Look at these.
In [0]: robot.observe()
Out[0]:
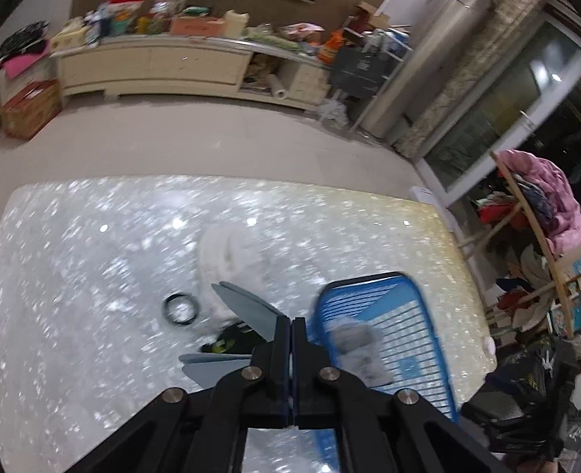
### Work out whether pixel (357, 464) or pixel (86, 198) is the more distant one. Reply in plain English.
Ranking pixel (357, 464) and pixel (86, 198) by depth, the farther comes out as pixel (86, 198).

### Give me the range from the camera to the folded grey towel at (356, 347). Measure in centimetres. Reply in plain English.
From where the picture was taken, the folded grey towel at (356, 347) is about 31.0 cm away.

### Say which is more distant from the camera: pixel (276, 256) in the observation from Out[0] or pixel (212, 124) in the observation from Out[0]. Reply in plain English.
Ranking pixel (276, 256) in the observation from Out[0] and pixel (212, 124) in the observation from Out[0] by depth, the farther comes out as pixel (212, 124) in the observation from Out[0].

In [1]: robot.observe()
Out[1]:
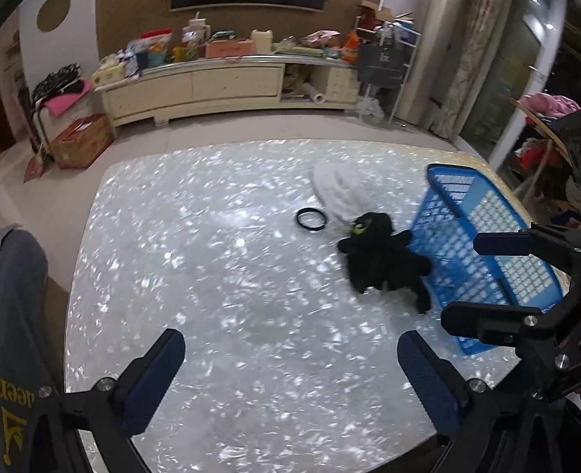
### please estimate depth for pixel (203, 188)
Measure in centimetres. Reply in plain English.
Along the camera's viewing axis, pixel (203, 188) is 40.8 cm out.

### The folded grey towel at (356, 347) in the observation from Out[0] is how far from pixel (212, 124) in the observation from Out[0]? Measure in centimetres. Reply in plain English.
The straight-line distance between pixel (212, 124) in the observation from Out[0] and the folded grey towel at (356, 347) in the observation from Out[0] is 130.9 cm.

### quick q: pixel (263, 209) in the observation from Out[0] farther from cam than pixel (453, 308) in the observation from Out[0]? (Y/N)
N

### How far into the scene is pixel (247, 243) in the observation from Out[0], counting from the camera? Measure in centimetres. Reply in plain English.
Measured from the camera, pixel (247, 243) in the observation from Out[0] is 39.2 cm away.

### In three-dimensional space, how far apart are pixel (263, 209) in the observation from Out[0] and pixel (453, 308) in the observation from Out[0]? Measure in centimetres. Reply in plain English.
The estimated distance from pixel (453, 308) in the observation from Out[0] to pixel (263, 209) in the observation from Out[0] is 54.6 cm.

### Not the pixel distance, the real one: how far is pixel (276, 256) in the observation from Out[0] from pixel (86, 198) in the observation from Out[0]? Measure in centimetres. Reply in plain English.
The actual distance between pixel (276, 256) in the observation from Out[0] and pixel (86, 198) in the observation from Out[0] is close to 35.7 cm.

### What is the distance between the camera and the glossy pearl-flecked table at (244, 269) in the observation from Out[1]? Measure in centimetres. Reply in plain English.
The camera sees the glossy pearl-flecked table at (244, 269) in the observation from Out[1] at a depth of 32.1 cm.

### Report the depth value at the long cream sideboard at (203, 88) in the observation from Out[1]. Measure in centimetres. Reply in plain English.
The distance between the lens and the long cream sideboard at (203, 88) in the observation from Out[1] is 130.0 cm.

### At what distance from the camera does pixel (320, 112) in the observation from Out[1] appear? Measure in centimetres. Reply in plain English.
Pixel (320, 112) in the observation from Out[1] appears at a camera distance of 171.2 cm.

